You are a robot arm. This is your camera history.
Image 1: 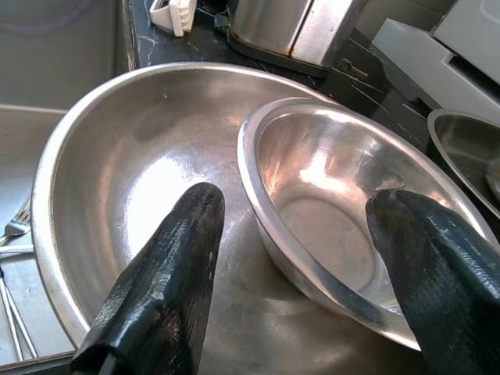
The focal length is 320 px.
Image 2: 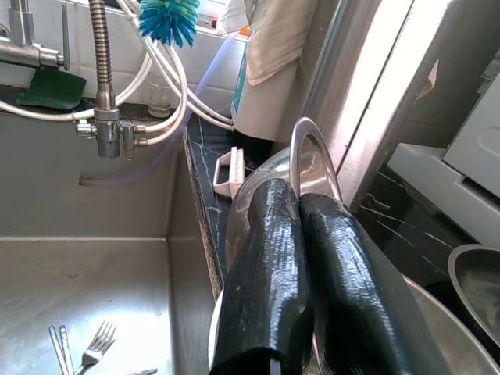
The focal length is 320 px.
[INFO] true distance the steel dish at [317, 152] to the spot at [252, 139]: 284 millimetres
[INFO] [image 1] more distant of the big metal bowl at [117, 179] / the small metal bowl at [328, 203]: The small metal bowl
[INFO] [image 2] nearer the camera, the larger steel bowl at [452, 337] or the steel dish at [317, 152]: The steel dish
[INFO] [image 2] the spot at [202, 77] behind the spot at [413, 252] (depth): 139 millimetres
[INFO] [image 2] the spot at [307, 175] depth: 167 millimetres
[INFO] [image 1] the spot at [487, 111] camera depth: 365 millimetres
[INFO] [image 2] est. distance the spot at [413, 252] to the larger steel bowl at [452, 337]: 133 millimetres
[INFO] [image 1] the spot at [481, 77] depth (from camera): 386 millimetres
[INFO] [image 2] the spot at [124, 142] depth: 338 millimetres
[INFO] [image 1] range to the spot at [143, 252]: 66 millimetres
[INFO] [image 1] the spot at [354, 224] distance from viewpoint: 171 millimetres
